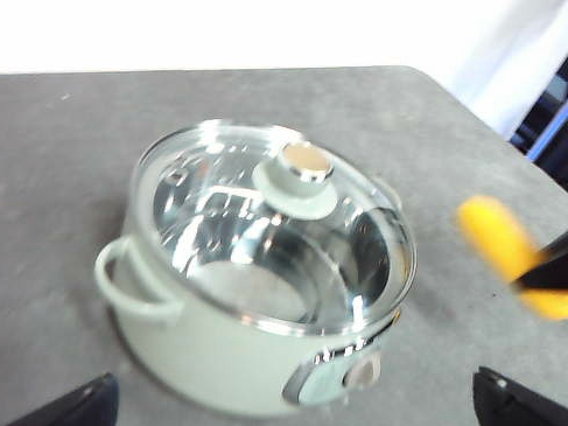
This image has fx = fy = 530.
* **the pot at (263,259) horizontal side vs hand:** Left.
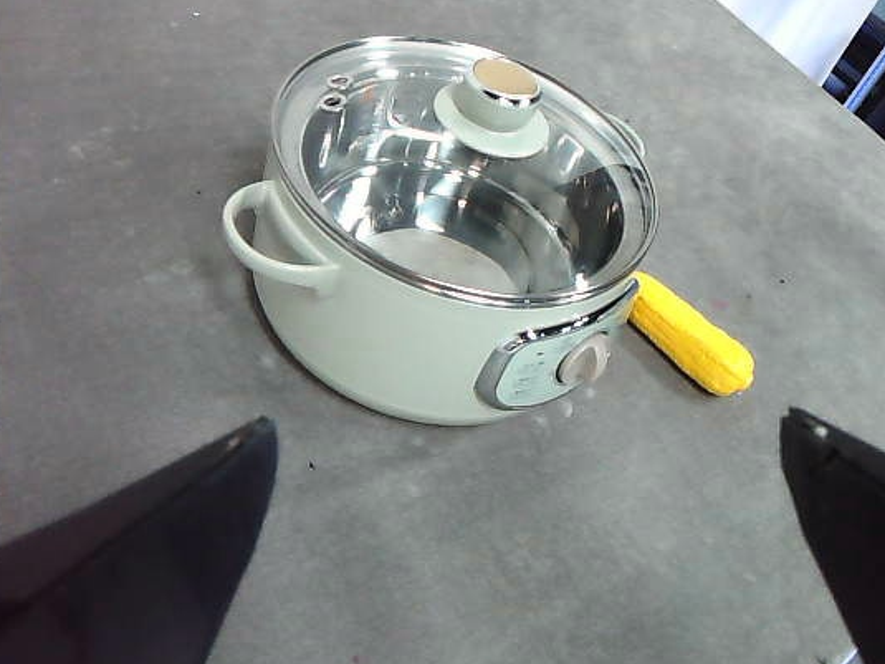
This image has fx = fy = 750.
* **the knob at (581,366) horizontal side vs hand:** Right.
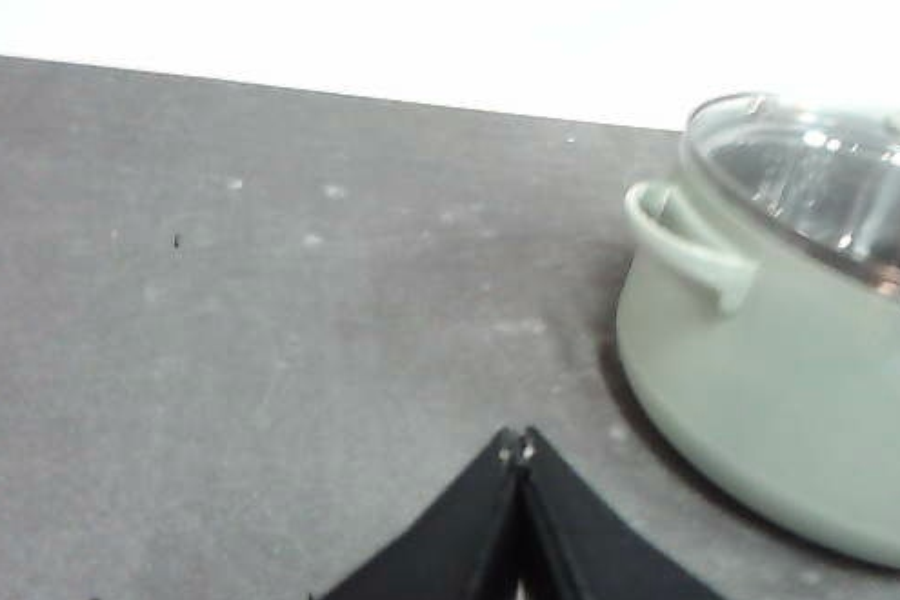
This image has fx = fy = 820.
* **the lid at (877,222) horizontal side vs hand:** Right.
